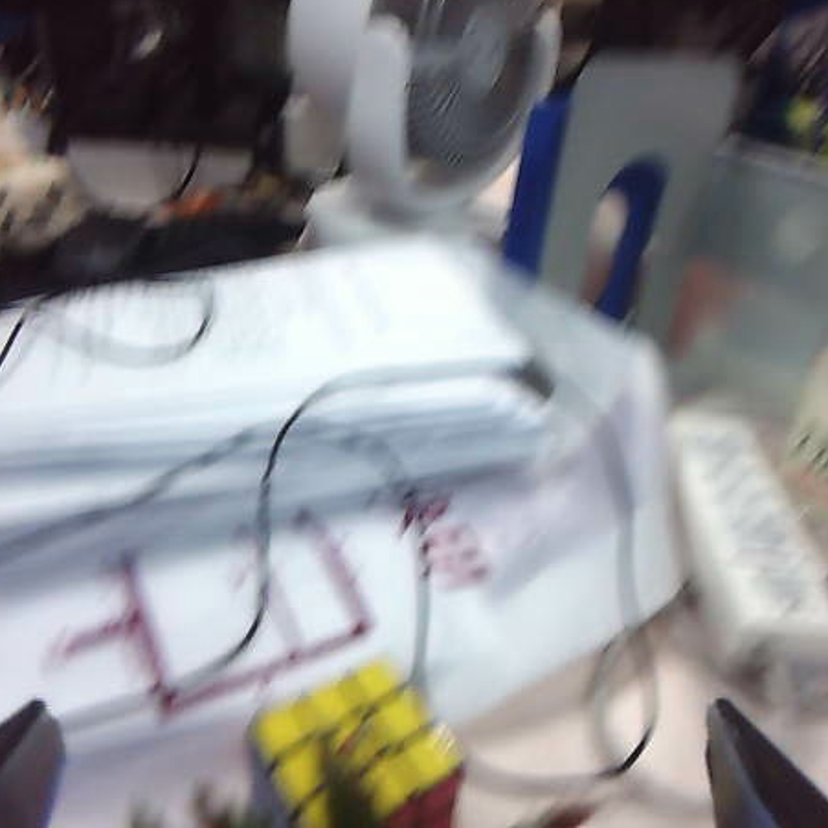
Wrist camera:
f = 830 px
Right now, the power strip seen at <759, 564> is 0.366 m from the gripper tips.
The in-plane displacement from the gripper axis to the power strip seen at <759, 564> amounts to 0.155 m to the right and 0.215 m down.
